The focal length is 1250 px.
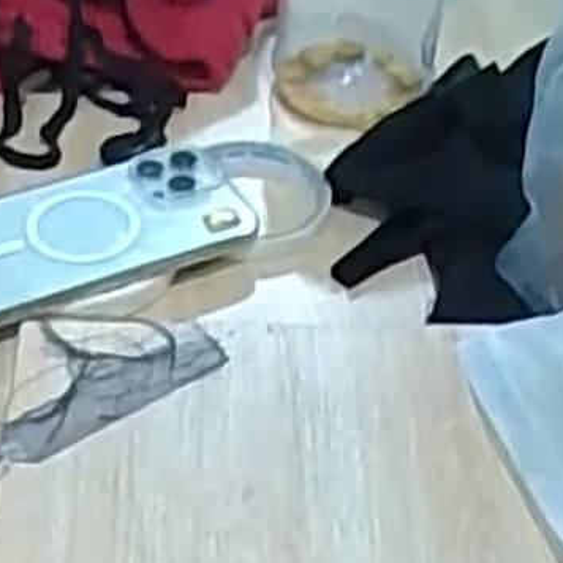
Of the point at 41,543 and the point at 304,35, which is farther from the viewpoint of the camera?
the point at 304,35

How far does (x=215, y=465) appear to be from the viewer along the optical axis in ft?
1.59

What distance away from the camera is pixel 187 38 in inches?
29.23

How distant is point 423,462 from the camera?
49.6 centimetres

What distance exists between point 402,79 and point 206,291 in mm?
209

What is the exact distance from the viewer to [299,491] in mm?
474

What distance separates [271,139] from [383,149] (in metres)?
0.07

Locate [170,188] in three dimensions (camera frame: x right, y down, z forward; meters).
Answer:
(-0.057, -0.047, 0.644)

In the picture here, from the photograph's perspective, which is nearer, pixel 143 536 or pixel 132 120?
pixel 143 536

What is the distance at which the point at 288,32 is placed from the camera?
796 mm

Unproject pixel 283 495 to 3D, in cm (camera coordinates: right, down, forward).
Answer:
(0.1, 8.1, 47.2)

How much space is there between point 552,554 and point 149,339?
18.8 centimetres

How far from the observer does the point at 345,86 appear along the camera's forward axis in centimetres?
75.9

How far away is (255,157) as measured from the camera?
2.262 ft

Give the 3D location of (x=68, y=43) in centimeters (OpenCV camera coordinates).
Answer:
(-12.0, -13.4, 71.6)

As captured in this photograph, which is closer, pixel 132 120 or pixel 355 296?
pixel 355 296

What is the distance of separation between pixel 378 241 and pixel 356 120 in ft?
0.34

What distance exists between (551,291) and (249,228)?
0.15 metres

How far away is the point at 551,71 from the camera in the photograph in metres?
0.54

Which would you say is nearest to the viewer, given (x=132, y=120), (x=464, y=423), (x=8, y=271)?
(x=464, y=423)

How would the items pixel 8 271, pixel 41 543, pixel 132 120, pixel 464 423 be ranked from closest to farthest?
pixel 41 543 < pixel 464 423 < pixel 8 271 < pixel 132 120

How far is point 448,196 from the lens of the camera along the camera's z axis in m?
0.66

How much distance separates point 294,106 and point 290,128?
23 mm
